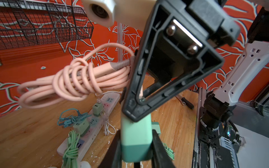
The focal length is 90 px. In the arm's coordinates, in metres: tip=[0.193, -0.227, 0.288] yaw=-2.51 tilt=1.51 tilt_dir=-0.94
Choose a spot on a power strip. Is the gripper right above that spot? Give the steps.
Power strip: at (93, 134)
Where the gripper would land: (135, 135)
Gap right in the picture ≈ -0.142 m
Gap up in the picture ≈ 0.151 m
Picture right, in the arm's axes = (cos(yaw), sin(yaw)) = (cos(-2.51), sin(-2.51)) = (-0.807, -0.590)
Picture up, in the arm's axes = (-sin(yaw), cos(yaw)) = (0.590, -0.807)
Move = gap right * picture right + gap up * picture up = -0.142 * (-0.807, -0.590) + 0.151 * (0.590, -0.807) = (0.204, -0.038) m
Target = tip + move = (0.193, -0.227) + (0.204, -0.038) = (0.397, -0.265) m
Length of the move = sqrt(0.204^2 + (-0.038)^2) = 0.208 m
Lined up (within 0.02 m)? 0.208 >= 0.02, so no
